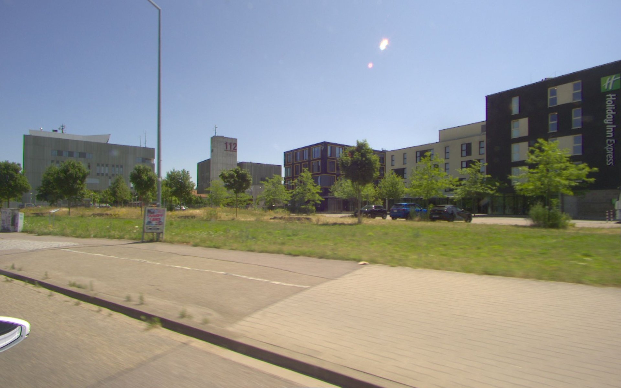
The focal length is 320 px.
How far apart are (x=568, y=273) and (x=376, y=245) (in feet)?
17.6

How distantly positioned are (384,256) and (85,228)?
14.9 meters

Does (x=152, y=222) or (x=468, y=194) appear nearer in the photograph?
(x=152, y=222)

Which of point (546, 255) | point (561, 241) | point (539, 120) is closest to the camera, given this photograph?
point (546, 255)

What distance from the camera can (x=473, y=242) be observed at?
12029 millimetres

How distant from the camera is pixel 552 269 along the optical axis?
6241 millimetres

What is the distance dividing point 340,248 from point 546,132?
4129 cm

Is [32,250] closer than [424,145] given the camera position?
Yes

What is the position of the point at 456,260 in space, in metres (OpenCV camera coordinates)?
(3.86, 1.54, 8.42)

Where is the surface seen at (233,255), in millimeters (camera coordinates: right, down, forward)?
(-2086, 1433, 8498)

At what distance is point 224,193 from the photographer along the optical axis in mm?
72837

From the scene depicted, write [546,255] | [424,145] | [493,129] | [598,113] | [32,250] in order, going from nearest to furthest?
1. [546,255]
2. [32,250]
3. [598,113]
4. [493,129]
5. [424,145]

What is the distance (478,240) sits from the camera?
41.6 feet

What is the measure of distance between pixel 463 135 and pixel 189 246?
2422 inches

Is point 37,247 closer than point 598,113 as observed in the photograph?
Yes

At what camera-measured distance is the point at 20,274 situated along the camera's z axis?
6.46 m

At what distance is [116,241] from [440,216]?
2185 centimetres

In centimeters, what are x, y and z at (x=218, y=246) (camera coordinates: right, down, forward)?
(-289, 140, 989)

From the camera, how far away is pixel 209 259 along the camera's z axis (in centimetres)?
793

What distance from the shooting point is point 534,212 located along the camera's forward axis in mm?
21633

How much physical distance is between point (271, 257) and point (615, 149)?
42.8m

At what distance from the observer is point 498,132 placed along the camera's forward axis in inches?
1711

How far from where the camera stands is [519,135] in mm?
41313
